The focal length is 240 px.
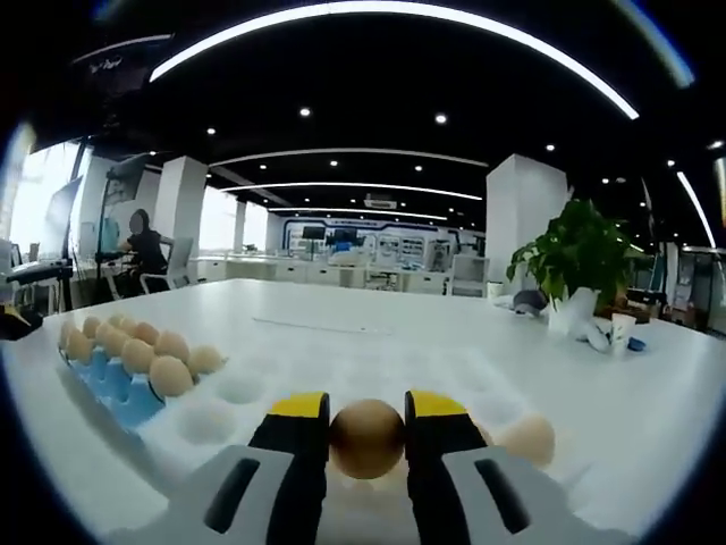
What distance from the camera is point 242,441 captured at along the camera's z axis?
0.357 feet

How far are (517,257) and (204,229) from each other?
5.949m

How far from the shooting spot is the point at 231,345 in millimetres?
326

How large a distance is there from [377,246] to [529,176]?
3.938m

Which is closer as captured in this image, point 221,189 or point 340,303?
point 340,303

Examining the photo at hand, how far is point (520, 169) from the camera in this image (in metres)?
2.699

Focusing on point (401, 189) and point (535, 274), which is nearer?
point (535, 274)

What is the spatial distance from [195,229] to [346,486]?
5181 mm

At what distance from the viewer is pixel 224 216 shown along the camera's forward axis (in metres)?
5.107

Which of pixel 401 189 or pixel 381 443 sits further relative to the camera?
pixel 401 189

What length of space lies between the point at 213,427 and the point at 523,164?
3.983 meters

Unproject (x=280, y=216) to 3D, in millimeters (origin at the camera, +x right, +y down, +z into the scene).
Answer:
(-2222, -1686, 5752)

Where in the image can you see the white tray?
(227, 392)

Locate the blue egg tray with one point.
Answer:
(119, 392)

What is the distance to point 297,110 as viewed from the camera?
2.642m

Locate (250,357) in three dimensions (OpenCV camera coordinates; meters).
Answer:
(-0.127, 0.082, 0.231)

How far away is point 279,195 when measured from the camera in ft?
18.173

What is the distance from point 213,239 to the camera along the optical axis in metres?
4.890

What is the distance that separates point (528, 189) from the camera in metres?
2.708
